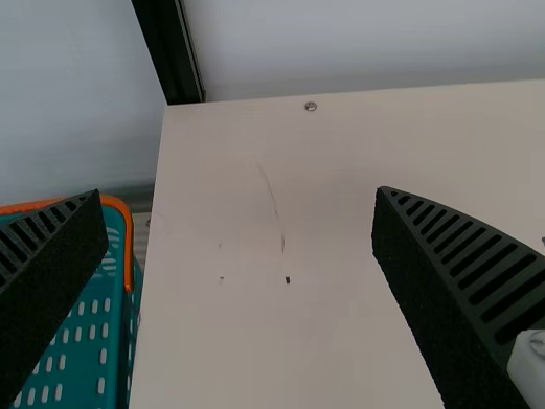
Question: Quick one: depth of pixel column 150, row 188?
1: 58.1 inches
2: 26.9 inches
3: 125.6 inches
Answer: 2

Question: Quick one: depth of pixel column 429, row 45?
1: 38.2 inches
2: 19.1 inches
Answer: 2

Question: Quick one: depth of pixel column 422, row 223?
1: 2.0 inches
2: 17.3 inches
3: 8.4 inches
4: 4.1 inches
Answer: 4

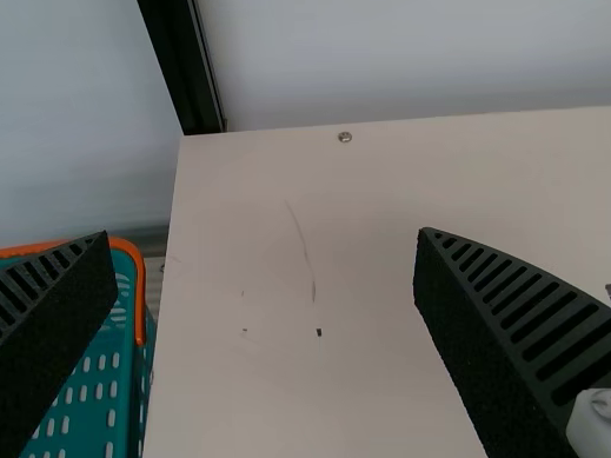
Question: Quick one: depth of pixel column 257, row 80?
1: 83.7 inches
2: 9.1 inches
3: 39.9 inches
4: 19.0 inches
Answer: 4

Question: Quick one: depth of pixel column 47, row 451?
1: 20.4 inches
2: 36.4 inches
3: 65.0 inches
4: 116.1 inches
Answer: 1

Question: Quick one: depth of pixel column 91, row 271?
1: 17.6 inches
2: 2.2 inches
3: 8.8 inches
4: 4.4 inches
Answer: 4

